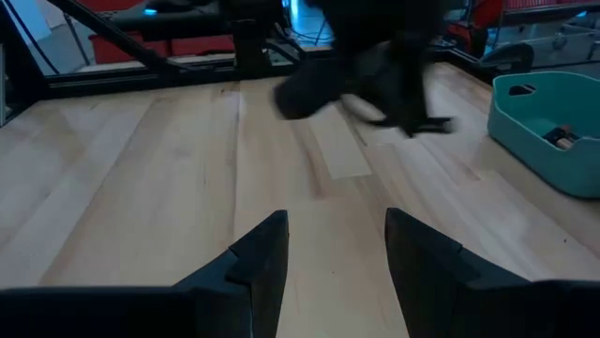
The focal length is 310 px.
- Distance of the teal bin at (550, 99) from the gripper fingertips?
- About 37.5 cm.
